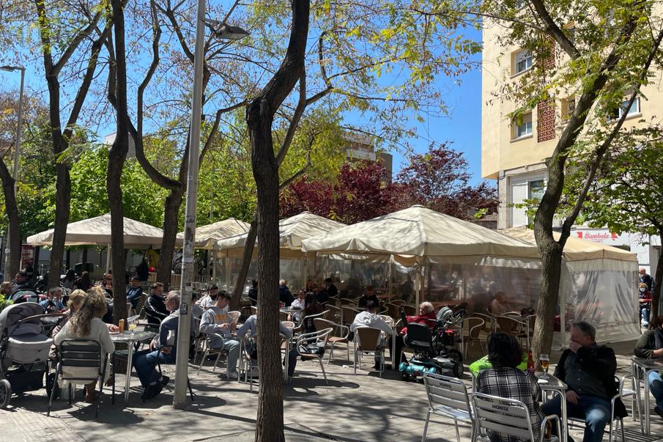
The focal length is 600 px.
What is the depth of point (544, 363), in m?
6.594
